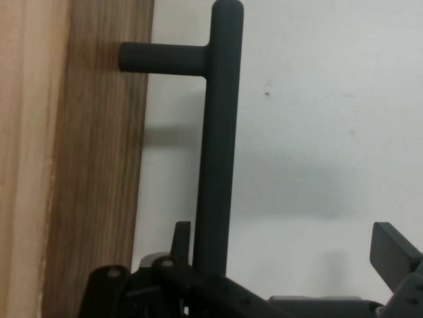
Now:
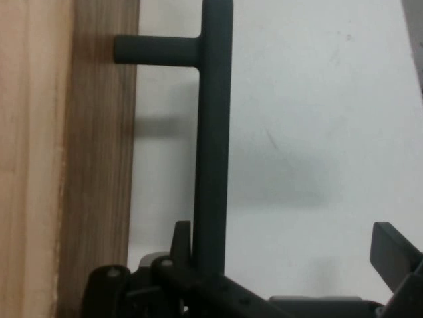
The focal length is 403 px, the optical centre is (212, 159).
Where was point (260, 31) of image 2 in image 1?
out of view
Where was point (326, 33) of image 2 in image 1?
out of view
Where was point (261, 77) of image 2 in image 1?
out of view
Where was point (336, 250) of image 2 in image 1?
out of view
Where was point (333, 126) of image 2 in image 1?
out of view
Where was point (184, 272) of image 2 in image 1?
on the gripper
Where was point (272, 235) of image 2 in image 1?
out of view
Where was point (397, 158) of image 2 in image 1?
out of view
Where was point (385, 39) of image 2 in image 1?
out of view
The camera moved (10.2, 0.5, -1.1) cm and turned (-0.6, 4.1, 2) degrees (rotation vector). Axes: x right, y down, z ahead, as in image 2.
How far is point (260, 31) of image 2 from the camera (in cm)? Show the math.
In image 1: out of view, so can't triangulate
Estimated depth ≈ 26.4 cm
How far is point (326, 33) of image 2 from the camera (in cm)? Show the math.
In image 1: out of view, so can't triangulate
Estimated depth ≈ 26.4 cm
